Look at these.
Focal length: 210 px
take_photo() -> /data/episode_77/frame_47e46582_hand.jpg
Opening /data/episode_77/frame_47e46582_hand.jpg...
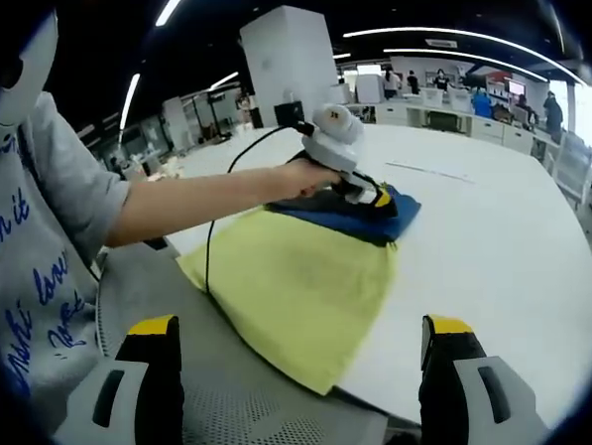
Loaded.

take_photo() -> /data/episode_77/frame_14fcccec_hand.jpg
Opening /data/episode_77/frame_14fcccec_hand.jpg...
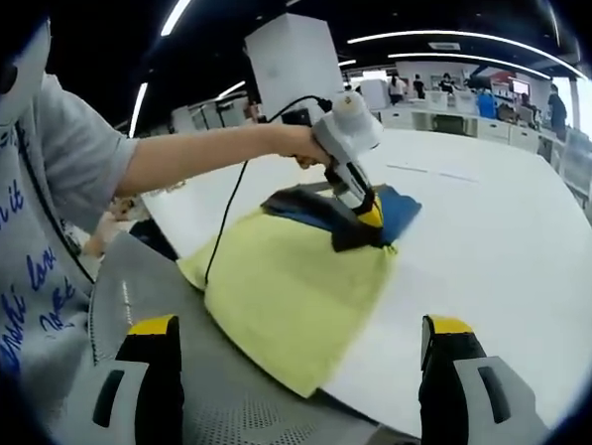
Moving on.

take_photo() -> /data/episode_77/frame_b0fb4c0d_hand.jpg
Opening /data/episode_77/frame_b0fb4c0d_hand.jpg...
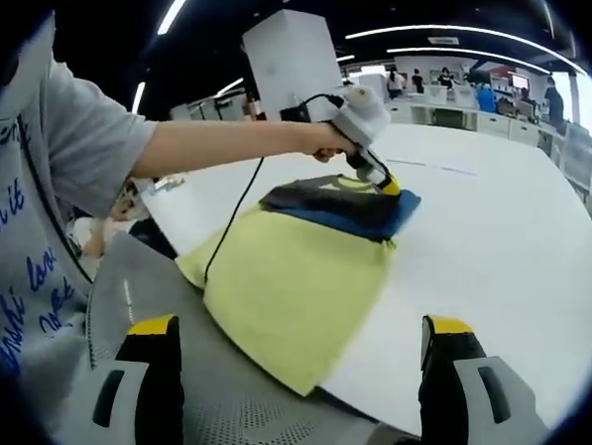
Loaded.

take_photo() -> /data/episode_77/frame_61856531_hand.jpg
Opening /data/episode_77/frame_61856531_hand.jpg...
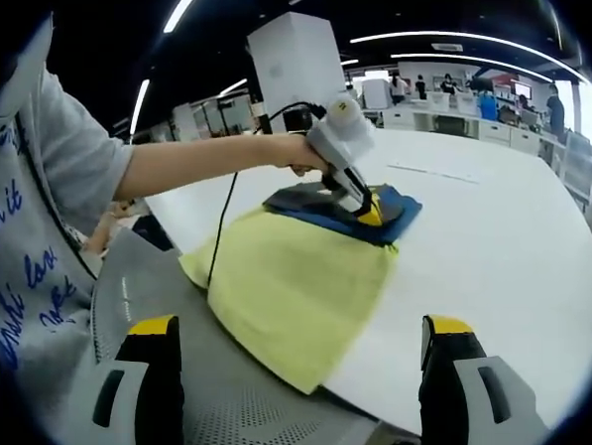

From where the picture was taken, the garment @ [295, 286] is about 288 mm away.
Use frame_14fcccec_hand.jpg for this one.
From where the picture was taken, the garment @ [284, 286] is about 291 mm away.
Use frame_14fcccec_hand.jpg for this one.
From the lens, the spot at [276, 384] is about 172 mm away.
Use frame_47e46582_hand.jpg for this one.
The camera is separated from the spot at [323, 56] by 2577 mm.
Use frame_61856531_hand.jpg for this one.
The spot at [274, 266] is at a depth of 332 mm.
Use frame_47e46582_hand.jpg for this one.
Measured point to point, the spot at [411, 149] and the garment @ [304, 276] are 659 mm apart.
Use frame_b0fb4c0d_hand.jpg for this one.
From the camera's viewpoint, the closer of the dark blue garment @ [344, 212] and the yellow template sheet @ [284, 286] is the yellow template sheet.
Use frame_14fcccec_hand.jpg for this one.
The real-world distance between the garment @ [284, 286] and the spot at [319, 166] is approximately 512 mm.
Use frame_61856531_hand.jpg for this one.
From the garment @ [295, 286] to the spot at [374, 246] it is 139 mm.
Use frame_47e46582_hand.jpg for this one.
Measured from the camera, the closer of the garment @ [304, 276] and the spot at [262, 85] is the garment @ [304, 276].
